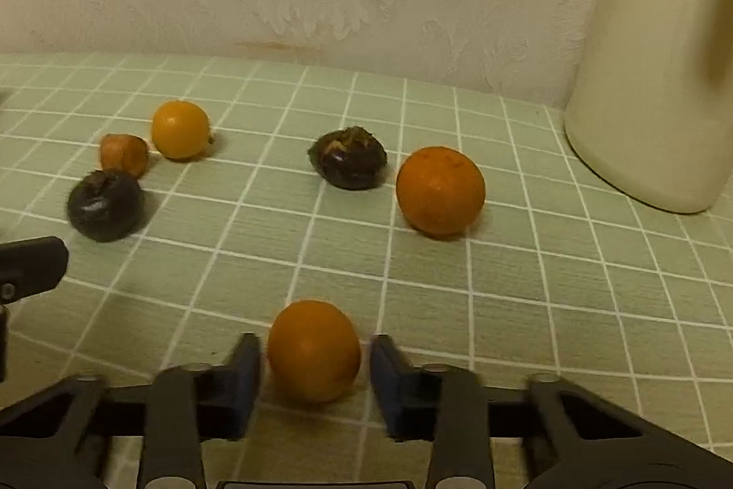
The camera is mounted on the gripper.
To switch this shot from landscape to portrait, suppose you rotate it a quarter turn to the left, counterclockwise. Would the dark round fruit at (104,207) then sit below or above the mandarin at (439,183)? below
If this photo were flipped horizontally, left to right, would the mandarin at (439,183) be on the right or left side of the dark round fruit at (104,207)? left
